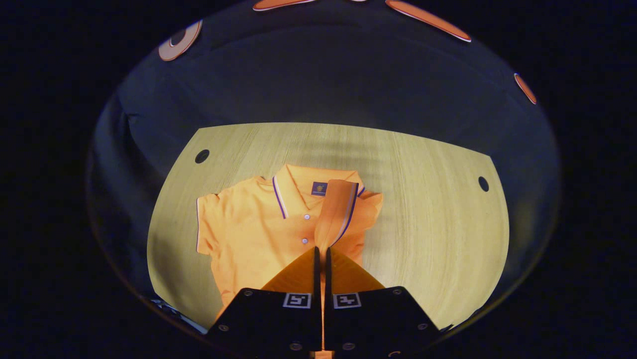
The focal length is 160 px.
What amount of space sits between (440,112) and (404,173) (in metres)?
0.191

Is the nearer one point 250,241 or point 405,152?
point 250,241

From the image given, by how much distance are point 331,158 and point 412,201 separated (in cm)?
20.7

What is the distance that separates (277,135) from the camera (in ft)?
1.283

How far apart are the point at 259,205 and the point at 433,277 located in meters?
0.389

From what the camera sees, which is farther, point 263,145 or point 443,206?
point 263,145

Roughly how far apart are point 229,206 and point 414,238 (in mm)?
375

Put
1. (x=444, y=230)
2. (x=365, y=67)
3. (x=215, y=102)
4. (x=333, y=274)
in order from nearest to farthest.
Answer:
(x=333, y=274)
(x=365, y=67)
(x=444, y=230)
(x=215, y=102)

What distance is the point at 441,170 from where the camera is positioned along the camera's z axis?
1.082ft

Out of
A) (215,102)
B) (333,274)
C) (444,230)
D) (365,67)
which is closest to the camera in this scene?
(333,274)

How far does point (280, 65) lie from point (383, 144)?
0.320 metres

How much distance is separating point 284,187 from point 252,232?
4.61 inches

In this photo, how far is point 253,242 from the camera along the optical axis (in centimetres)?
25.2

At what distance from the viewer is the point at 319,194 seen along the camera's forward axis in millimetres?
301

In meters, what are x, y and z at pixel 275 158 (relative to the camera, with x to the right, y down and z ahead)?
(-0.102, -0.067, 0.355)

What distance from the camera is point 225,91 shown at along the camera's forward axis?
287 millimetres

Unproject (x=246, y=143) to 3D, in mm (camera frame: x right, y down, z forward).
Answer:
(-196, -123, 384)

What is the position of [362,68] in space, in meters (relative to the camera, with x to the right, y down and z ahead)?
(0.077, -0.237, 0.209)

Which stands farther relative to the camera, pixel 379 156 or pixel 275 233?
pixel 379 156

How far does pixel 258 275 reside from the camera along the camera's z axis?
21.9 cm

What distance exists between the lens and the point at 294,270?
0.336 feet

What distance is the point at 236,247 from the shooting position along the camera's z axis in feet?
0.804

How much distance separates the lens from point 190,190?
1.025 ft
